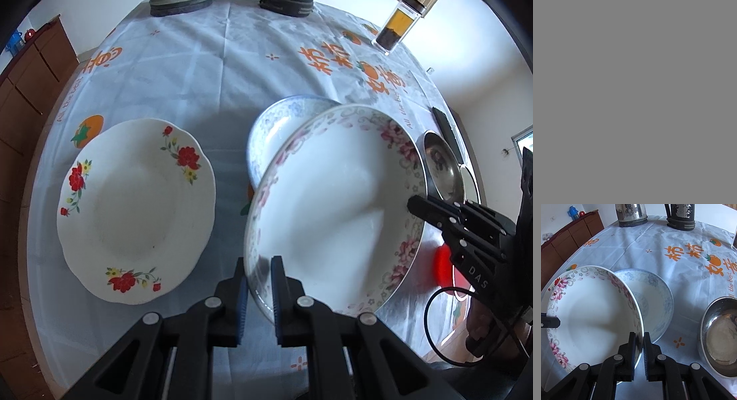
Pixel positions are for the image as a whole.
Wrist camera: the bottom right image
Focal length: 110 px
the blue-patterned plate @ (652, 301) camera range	21.5 cm.
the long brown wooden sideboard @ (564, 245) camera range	140.6 cm.
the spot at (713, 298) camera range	20.5 cm.
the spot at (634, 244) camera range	35.4 cm.
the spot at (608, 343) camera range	14.4 cm.
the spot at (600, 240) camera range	43.3 cm.
